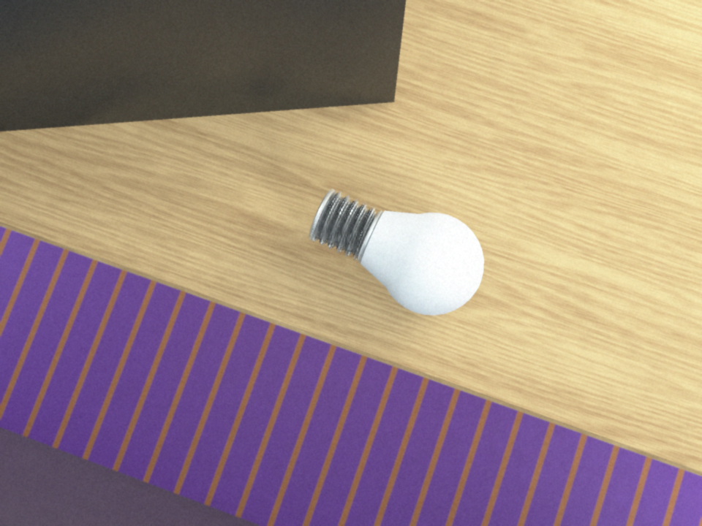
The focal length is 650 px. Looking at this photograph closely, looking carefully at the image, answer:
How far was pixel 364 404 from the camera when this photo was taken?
109.4 centimetres

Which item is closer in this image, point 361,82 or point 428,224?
point 428,224

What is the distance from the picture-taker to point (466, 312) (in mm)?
306

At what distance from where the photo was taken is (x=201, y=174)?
31.7 cm

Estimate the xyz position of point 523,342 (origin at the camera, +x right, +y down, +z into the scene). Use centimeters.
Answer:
(8.1, 3.8, 30.4)

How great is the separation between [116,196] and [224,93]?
0.076 metres

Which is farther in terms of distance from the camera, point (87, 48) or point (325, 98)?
point (325, 98)

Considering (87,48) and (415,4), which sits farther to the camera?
(415,4)

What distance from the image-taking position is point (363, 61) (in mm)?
269

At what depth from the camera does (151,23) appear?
0.743ft

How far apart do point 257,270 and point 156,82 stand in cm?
9.6

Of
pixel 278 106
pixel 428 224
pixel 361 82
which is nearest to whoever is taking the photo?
pixel 428 224

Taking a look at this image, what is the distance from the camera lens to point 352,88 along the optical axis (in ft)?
0.975

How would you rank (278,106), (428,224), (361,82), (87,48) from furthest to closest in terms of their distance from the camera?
(278,106), (361,82), (428,224), (87,48)

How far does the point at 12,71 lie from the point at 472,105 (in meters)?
0.204

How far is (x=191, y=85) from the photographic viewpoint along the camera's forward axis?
28.2cm

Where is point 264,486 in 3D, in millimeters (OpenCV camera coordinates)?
(-145, 376, 1082)

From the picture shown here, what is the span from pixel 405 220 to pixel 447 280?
0.104 ft

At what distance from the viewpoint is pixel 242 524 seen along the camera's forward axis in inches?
41.21

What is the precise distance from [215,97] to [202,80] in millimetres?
20

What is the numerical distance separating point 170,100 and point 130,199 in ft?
0.176

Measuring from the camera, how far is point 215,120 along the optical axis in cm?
32.0

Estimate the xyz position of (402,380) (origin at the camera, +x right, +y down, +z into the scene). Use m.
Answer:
(0.088, 0.200, 1.097)
